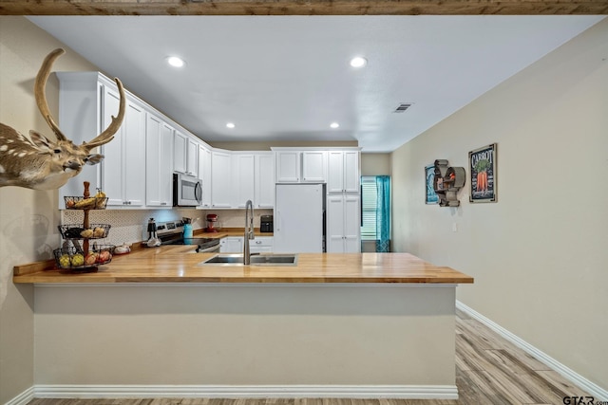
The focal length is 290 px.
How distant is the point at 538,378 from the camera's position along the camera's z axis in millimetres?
2184

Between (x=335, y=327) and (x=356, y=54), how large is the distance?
7.04ft

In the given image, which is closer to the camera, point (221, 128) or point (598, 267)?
point (598, 267)

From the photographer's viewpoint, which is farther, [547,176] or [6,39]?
[547,176]

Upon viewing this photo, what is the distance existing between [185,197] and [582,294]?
3887 mm

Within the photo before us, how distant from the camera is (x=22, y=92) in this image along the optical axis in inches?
74.2

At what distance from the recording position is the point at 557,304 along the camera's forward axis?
90.0 inches

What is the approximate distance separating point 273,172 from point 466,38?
3.46 metres

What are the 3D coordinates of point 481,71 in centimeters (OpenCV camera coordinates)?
(164, -122, 265)

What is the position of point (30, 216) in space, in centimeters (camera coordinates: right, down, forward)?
(-186, 10, 194)

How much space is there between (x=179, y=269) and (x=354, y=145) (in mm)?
4046

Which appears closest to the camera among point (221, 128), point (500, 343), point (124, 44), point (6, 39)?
point (6, 39)

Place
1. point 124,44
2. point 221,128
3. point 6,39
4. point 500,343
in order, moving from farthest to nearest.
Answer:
point 221,128, point 500,343, point 124,44, point 6,39

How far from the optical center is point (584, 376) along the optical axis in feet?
6.77

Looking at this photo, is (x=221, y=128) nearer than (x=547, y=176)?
No

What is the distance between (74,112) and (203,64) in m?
1.07

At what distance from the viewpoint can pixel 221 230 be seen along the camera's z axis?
527 centimetres

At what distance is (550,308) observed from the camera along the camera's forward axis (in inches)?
92.4

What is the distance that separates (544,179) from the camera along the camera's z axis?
241 cm

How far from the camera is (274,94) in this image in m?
3.16

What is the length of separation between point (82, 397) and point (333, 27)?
3.10 meters

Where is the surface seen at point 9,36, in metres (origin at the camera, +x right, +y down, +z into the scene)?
(-1.88, -1.06, 1.82)

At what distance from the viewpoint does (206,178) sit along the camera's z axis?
4.64m
